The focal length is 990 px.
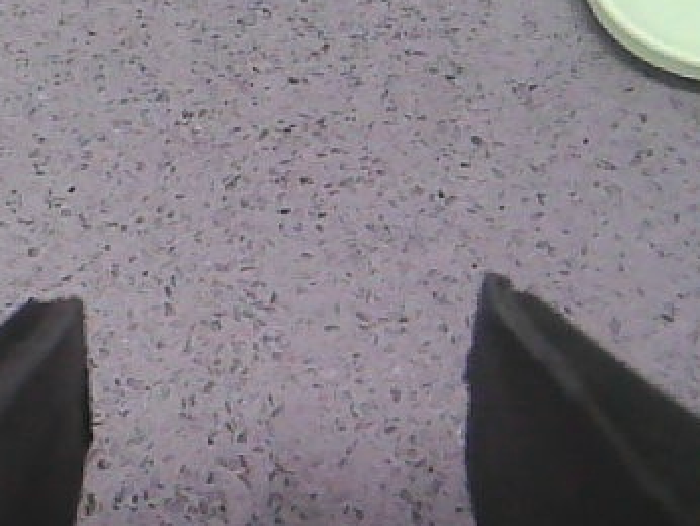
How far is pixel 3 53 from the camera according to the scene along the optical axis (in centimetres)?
27.0

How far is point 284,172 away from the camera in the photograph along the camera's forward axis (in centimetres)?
25.7

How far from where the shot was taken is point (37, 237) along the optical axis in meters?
0.242

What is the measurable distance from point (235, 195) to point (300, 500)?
7.8 centimetres

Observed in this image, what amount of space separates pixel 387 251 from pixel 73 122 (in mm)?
91

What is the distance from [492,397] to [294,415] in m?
0.117

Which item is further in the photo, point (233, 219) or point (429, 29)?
point (429, 29)

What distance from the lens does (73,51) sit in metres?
0.272

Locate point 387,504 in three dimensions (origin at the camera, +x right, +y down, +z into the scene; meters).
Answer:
(0.007, 0.050, 0.219)

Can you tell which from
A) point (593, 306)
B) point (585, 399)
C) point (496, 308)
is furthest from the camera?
point (593, 306)

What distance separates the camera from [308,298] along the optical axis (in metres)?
0.241

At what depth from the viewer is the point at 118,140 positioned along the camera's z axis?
10.16 inches

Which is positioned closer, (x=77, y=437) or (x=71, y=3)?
(x=77, y=437)

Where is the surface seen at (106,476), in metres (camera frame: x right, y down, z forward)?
(-0.052, 0.045, 0.217)

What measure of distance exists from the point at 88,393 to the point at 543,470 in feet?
0.174

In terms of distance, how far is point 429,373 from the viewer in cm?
23.4

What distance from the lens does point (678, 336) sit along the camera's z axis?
244 mm

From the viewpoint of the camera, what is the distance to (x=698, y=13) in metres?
0.294

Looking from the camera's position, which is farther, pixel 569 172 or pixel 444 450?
pixel 569 172

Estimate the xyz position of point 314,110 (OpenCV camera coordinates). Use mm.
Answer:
(-9, -42, 268)

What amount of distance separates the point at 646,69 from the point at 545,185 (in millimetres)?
53

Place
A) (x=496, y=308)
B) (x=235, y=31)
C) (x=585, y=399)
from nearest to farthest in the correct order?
(x=585, y=399) → (x=496, y=308) → (x=235, y=31)

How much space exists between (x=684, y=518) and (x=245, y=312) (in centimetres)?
16.8
